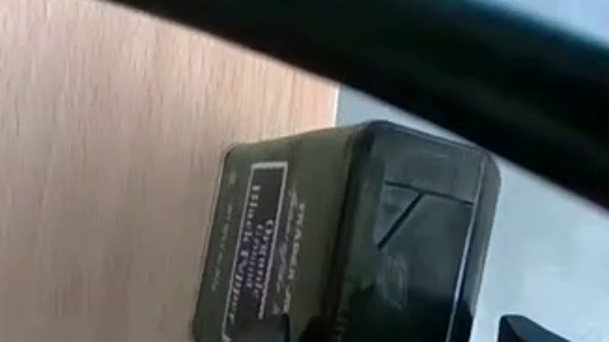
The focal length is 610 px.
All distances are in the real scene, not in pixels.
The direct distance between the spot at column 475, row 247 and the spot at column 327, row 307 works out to 0.03 m.
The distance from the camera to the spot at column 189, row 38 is 0.17 m.
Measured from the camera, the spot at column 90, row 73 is 0.16 m away.
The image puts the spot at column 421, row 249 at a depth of 0.10 m.
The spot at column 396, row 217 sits 0.10 m from the camera.
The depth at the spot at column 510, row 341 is 0.09 m.
